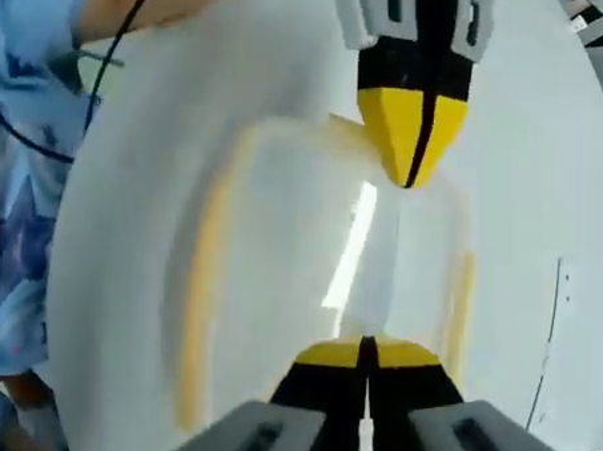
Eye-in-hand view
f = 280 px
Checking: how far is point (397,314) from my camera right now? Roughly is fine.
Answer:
Depth: 21 cm.
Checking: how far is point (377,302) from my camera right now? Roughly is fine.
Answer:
Depth: 21 cm.
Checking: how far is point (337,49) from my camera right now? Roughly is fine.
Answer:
Depth: 23 cm.
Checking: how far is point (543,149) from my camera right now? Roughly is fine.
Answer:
Depth: 29 cm.
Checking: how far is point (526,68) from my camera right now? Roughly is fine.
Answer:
Depth: 32 cm.
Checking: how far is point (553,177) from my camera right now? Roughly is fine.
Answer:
Depth: 29 cm.
